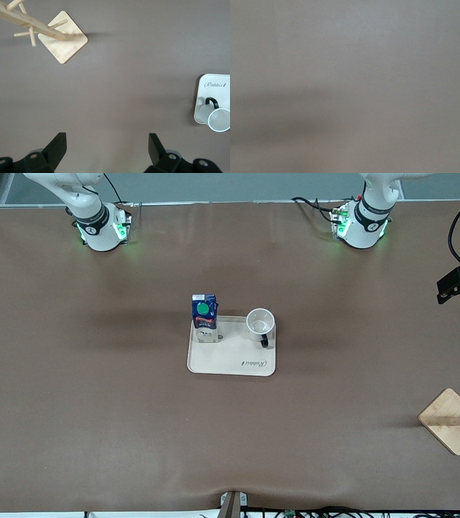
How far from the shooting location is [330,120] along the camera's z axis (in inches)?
25.59

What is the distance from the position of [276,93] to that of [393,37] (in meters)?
0.360

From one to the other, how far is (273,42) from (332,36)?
16.0 centimetres

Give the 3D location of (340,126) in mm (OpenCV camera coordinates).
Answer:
(-15, 118, 655)

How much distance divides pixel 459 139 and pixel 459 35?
301 millimetres

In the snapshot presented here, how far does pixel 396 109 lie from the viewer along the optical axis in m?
0.656

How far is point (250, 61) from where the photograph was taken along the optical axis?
61.2 cm

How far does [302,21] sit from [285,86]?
0.184m

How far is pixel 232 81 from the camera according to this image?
617 millimetres

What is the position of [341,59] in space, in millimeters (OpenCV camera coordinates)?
(-11, -73, 626)

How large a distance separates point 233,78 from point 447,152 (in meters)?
0.669

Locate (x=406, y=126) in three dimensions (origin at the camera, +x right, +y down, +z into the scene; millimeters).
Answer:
(181, 117, 666)

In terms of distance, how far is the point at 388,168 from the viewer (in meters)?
0.684

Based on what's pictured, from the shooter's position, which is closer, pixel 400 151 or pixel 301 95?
pixel 301 95

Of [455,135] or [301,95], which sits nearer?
[301,95]

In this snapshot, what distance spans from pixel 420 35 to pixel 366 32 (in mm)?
147

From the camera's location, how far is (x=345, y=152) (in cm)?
66.8

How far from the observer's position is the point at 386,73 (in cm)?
63.9

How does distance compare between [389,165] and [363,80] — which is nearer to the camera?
[363,80]

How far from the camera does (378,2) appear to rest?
609 millimetres

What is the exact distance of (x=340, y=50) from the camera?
0.622 m
